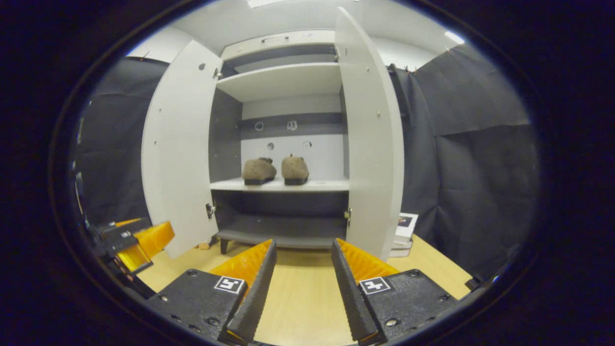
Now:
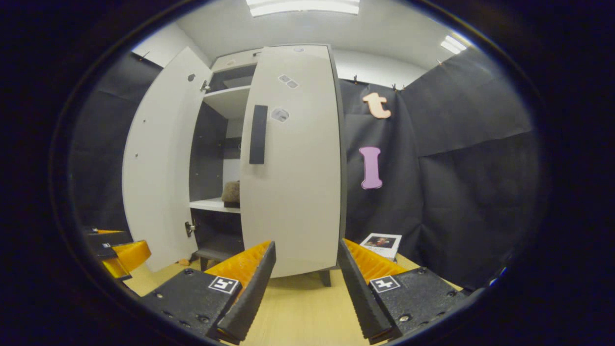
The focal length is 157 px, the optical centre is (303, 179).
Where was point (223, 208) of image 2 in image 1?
[243, 186]
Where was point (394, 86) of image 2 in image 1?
[406, 68]
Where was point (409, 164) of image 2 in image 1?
[425, 144]
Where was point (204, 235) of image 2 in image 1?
[224, 215]
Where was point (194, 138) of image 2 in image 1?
[211, 122]
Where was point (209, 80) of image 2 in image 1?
[220, 68]
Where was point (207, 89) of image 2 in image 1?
[219, 75]
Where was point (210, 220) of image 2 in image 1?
[231, 200]
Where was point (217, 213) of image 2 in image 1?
[238, 192]
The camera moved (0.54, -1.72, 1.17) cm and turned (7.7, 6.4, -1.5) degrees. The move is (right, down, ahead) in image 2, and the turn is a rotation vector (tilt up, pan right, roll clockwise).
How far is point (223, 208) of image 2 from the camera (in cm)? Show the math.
In image 1: (243, 186)
Lens distortion: too large to triangulate
Estimated depth ≈ 41.4 cm
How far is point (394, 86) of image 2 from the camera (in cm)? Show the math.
In image 1: (406, 68)
Lens distortion: too large to triangulate
Estimated depth ≈ 97.4 cm
